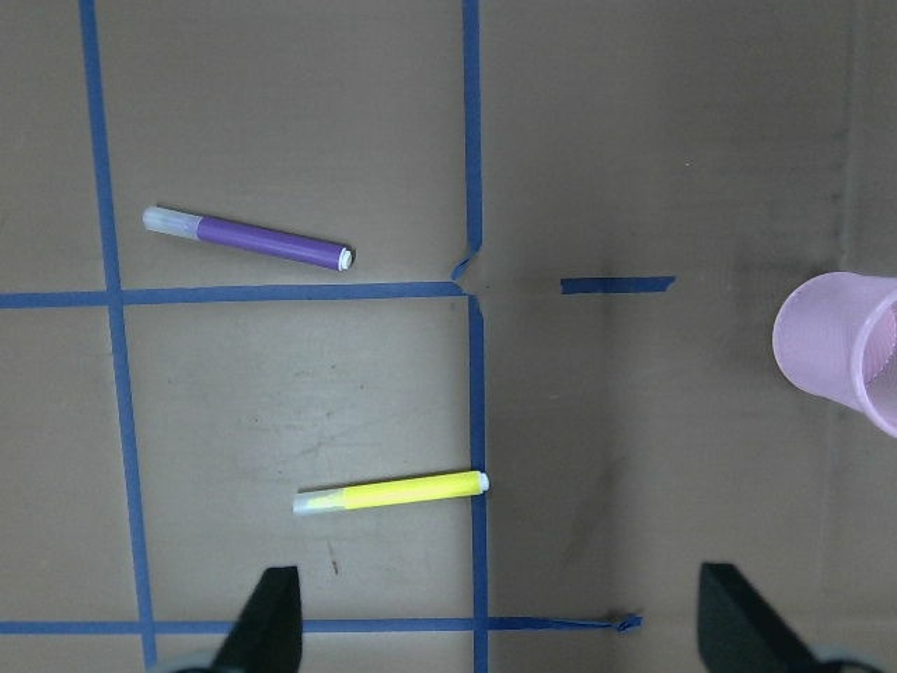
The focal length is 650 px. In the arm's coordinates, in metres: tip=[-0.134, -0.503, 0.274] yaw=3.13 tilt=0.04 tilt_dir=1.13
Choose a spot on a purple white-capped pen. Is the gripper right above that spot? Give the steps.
Purple white-capped pen: at (201, 227)
Where the gripper would land: (478, 365)
Error right in the image: about -0.177 m
Error up in the image: about 0.093 m
Image right, in the arm's axes = (cos(yaw), sin(yaw)) = (cos(3.13), sin(3.13)) = (-1.000, 0.012)
Image up, in the arm's axes = (-sin(yaw), cos(yaw)) = (-0.012, -1.000)
Move = error right * image right + error up * image up = -0.177 * (-1.000, 0.012) + 0.093 * (-0.012, -1.000) = (0.176, -0.095) m
Goal = tip + move = (-0.134, -0.503) + (0.176, -0.095) = (0.042, -0.598) m
Distance to move = sqrt(0.176^2 + (-0.095)^2) = 0.200 m
Lined up (within 0.02 m)? 0.200 >= 0.02, so no
